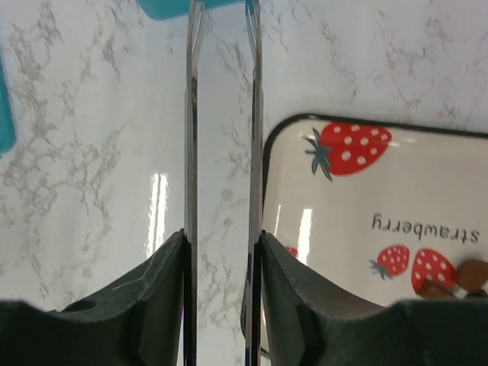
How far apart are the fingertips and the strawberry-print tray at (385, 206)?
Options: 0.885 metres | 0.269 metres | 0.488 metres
0.269 metres

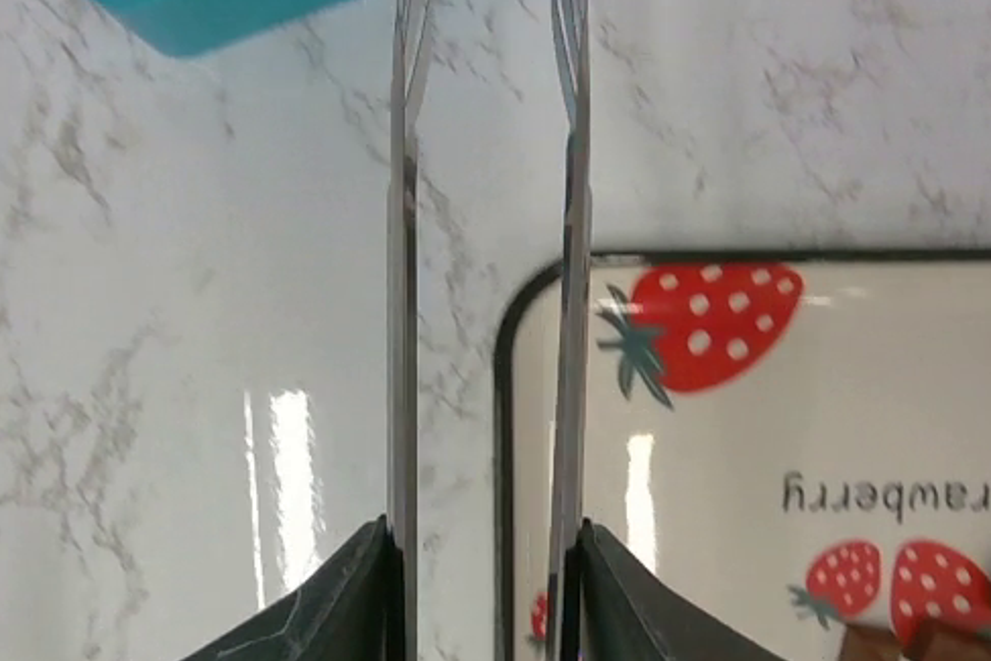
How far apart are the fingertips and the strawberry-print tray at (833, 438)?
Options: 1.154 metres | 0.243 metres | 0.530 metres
0.243 metres

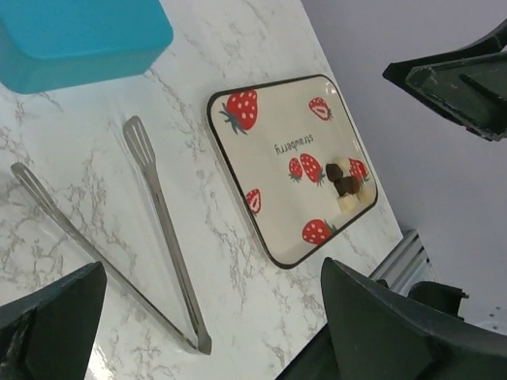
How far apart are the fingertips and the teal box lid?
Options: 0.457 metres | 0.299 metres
0.299 metres

